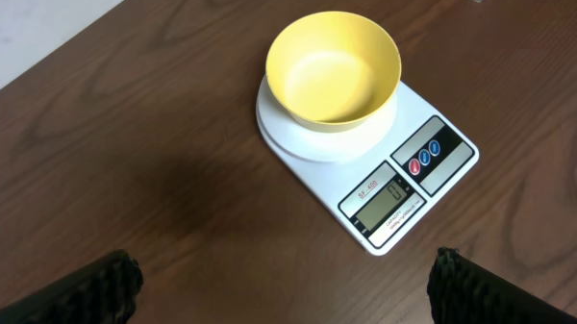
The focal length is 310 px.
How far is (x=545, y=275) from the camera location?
0.28 metres

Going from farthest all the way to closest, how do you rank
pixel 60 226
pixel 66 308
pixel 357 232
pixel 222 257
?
pixel 60 226 → pixel 222 257 → pixel 357 232 → pixel 66 308

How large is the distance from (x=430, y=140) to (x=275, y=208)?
17.0 centimetres

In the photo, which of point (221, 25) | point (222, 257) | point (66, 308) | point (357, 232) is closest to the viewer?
point (66, 308)

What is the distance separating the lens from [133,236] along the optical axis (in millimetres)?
324

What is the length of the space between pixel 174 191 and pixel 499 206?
33.2cm

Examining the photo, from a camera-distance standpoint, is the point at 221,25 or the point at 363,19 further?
the point at 221,25

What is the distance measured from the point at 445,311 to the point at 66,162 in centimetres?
41.0

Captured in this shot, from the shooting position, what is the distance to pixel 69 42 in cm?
42.2

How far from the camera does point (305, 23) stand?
0.976ft

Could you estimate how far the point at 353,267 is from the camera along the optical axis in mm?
296

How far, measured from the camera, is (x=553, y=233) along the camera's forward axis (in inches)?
11.52

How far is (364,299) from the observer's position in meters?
0.29

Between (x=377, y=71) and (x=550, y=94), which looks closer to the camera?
(x=377, y=71)

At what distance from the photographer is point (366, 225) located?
0.29 metres

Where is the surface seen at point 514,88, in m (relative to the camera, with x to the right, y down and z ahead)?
(0.252, -0.082, 0.346)

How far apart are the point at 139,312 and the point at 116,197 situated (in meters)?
0.12

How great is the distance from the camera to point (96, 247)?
0.32 meters

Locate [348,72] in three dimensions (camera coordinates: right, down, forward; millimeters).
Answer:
(62, -92, 320)

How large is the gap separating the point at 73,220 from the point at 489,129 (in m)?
0.46

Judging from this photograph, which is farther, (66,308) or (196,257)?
(196,257)

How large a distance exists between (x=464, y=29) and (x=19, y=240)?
0.56 meters

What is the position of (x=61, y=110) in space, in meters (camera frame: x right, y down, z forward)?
(-0.285, -0.065, 0.386)
